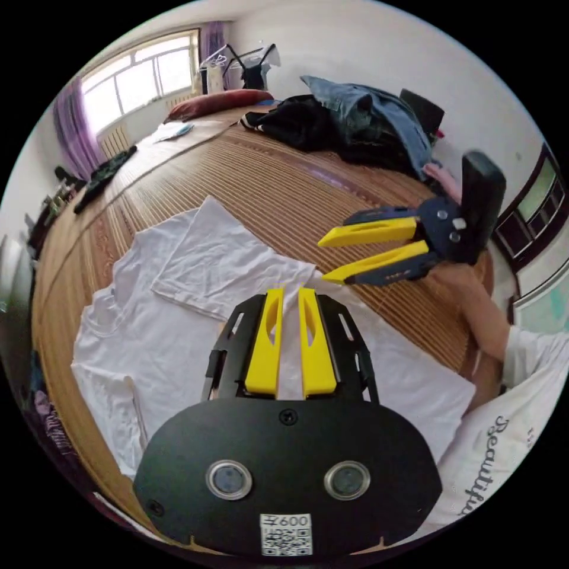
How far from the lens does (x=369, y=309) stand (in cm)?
50.5

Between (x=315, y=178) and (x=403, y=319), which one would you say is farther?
(x=315, y=178)

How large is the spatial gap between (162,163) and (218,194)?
32.64 inches

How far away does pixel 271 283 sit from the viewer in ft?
1.735

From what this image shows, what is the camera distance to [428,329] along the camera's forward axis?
48.4cm

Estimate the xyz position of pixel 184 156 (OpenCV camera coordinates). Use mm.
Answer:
(-782, -1019, 867)

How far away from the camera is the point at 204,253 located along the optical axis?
55.9 centimetres

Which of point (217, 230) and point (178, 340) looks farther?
point (217, 230)

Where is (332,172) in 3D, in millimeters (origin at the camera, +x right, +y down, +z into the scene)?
(245, -650, 760)

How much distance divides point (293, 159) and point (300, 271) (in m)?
0.757

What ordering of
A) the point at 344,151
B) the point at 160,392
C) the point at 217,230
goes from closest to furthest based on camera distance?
1. the point at 160,392
2. the point at 217,230
3. the point at 344,151

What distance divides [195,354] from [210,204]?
0.615 m

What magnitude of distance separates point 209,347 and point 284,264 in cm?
35.8

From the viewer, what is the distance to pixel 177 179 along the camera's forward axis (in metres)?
0.752

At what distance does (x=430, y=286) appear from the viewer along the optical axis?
542 millimetres

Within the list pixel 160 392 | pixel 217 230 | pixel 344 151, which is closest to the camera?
pixel 160 392

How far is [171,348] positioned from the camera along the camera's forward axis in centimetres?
44.4

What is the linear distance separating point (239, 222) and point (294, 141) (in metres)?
0.748

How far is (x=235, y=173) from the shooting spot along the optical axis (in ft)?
2.481

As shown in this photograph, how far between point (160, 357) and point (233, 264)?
0.409m

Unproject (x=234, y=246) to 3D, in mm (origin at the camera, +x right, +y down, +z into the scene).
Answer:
(-194, -160, 576)

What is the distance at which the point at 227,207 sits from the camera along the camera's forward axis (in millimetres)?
657

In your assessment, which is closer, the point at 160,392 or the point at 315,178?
the point at 160,392
